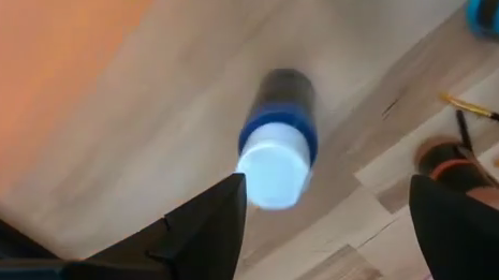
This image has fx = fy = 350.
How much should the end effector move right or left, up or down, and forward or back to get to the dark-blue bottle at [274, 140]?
left 0.018 metres, then up 0.012 metres, then forward 0.018 metres
